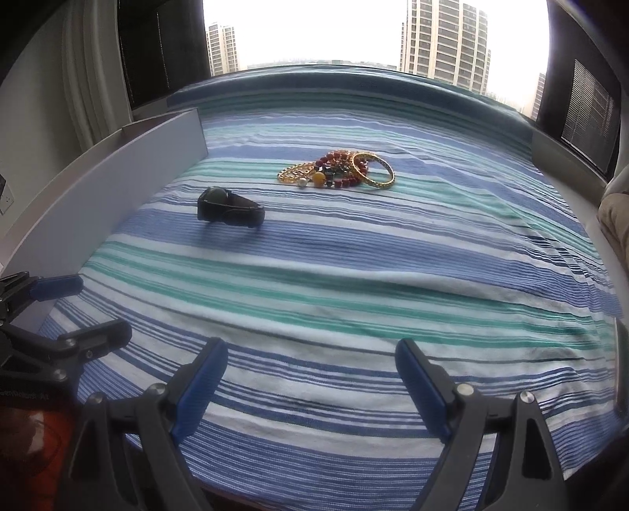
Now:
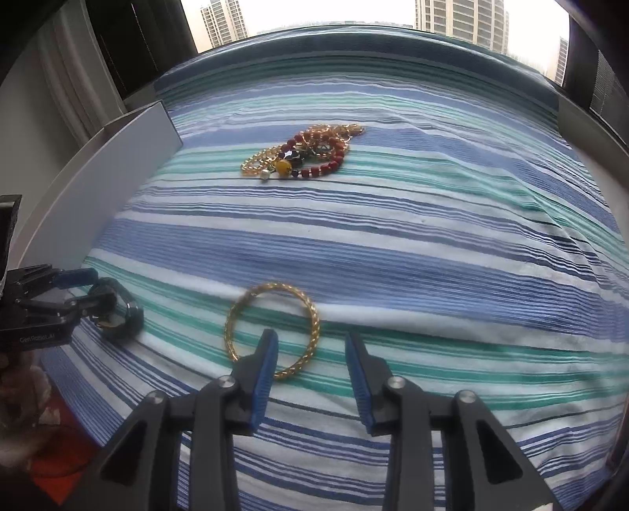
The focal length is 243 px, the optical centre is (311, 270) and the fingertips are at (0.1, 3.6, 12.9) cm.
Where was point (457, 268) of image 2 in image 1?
[463, 253]
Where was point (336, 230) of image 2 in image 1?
[371, 224]
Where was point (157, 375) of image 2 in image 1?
[187, 336]
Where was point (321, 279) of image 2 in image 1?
[367, 256]
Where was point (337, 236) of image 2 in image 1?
[372, 228]
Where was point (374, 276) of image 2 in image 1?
[406, 255]
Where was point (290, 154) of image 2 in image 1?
[322, 169]
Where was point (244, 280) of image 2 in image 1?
[300, 257]
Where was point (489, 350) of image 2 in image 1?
[496, 305]
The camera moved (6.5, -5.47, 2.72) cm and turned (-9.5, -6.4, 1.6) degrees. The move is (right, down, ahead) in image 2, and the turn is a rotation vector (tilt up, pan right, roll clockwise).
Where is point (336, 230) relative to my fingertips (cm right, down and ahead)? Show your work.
Match in image 1: (371, 224)
Lens distortion: small
Without the rotation = (371, 224) rotated by (9.5, 6.4, -1.6) degrees = (403, 176)
Shift in x = 403 - 336 = 67 px
Pixels from centre = 403 - 311 = 92 px
Depth = (focal length · move right - pixels from centre · move ahead) / shift = (243 · 6.5 - 92 · 2.72) / 67 = (1579.5 - 250.24) / 67 = 1329.26 / 67 = 19.8 cm
Right of the camera = (x - centre x) · depth / focal length = (336 - 311) · 19.8 / 243 = 2.0 cm
Down from the camera = (y - centre y) · depth / focal length = (230 - 270) · 19.8 / 243 = -3.3 cm
Offset = (right, down, depth) - fingertips = (2.0, -3.3, 19.8) - (0.1, 3.6, 12.9) = (1.9, -6.9, 6.9) cm
Between the fingers? no
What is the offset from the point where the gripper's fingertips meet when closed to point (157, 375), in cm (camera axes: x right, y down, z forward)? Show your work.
Match in image 1: (187, 336)
Lens distortion: too large to triangulate
Estimated depth ≈ 14.8 cm
Right of the camera ≈ -12.0 cm
Down from the camera ≈ 8.2 cm
Offset = (right, down, depth) - fingertips = (-12.0, 8.2, 14.8) - (0.1, 3.6, 12.9) = (-12.1, 4.6, 1.9) cm
Between the fingers? no
